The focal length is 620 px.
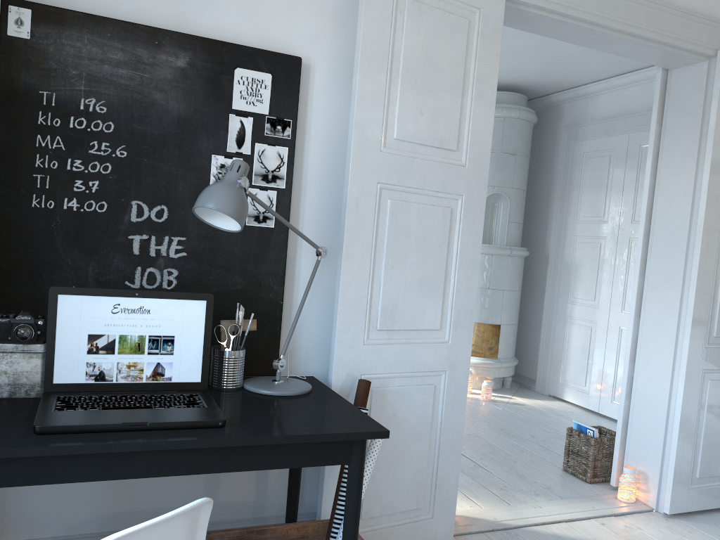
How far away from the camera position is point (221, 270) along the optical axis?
86.5 inches

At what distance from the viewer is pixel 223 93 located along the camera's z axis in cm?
215

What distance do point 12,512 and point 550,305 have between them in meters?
4.77

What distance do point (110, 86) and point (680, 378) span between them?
2897mm

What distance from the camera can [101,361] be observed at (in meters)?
1.77

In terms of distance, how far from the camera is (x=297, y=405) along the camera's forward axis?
1.88 meters

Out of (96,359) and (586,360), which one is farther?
(586,360)

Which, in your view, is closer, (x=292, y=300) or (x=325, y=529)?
(x=325, y=529)

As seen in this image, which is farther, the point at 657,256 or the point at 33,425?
the point at 657,256

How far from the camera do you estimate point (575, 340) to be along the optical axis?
5482 mm

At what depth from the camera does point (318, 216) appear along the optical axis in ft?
7.81

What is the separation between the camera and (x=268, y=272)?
7.44ft

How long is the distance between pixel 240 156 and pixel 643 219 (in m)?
2.32

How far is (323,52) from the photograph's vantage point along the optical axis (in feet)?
7.65

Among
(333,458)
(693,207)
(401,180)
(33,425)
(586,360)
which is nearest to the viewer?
(33,425)

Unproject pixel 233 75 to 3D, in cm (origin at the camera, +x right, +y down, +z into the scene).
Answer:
(-44, -71, 216)

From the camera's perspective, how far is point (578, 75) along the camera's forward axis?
206 inches

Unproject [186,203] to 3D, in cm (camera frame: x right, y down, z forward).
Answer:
(-59, -27, 213)

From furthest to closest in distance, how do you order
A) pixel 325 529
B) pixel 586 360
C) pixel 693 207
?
1. pixel 586 360
2. pixel 693 207
3. pixel 325 529

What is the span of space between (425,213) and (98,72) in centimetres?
124

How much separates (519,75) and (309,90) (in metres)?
3.59

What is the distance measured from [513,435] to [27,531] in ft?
10.5

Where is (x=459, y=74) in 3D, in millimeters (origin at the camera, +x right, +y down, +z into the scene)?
(390, -810, 2445)
